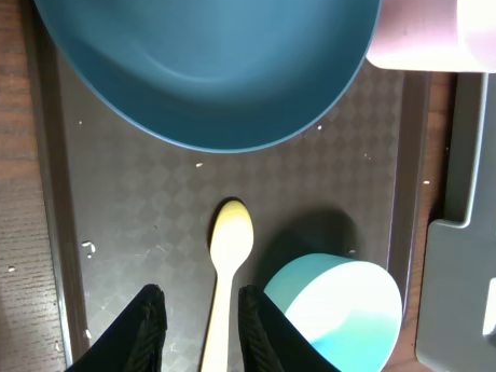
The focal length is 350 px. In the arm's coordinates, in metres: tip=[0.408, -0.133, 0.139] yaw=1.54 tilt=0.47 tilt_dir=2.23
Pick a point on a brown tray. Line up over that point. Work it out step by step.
Brown tray: pixel (136, 190)
Where the gripper would land: (115, 196)
Gap right in the picture ~ 0.013 m
Gap up in the picture ~ 0.003 m
Picture right, in the arm's axes = (cos(yaw), sin(yaw)) = (cos(1.54), sin(1.54)) = (0.031, 1.000)
Picture up, in the arm's axes = (-sin(yaw), cos(yaw)) = (-1.000, 0.031)
Move = gap right * picture right + gap up * picture up = 0.013 * (0.031, 1.000) + 0.003 * (-1.000, 0.031) = (-0.003, 0.013) m
Target = tip + move = (0.408, -0.133) + (-0.003, 0.013) = (0.405, -0.120) m
Distance to move = sqrt((-0.003)**2 + 0.013**2) = 0.013 m
Already lined up (within 0.02 m)? 0.013 < 0.02, so yes
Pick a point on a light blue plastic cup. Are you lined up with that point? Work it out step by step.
Light blue plastic cup: pixel (335, 294)
Where the gripper would land: (115, 196)
Gap right in the picture ~ 0.186 m
Gap up in the picture ~ -0.100 m
Picture right, in the arm's axes = (cos(yaw), sin(yaw)) = (cos(1.54), sin(1.54)) = (0.031, 1.000)
Picture up, in the arm's axes = (-sin(yaw), cos(yaw)) = (-1.000, 0.031)
Move = gap right * picture right + gap up * picture up = 0.186 * (0.031, 1.000) + (-0.100) * (-1.000, 0.031) = (0.106, 0.183) m
Target = tip + move = (0.408, -0.133) + (0.106, 0.183) = (0.514, 0.050) m
Distance to move = sqrt(0.106**2 + 0.183**2) = 0.211 m
Lined up (within 0.02 m)? 0.211 >= 0.02, so no
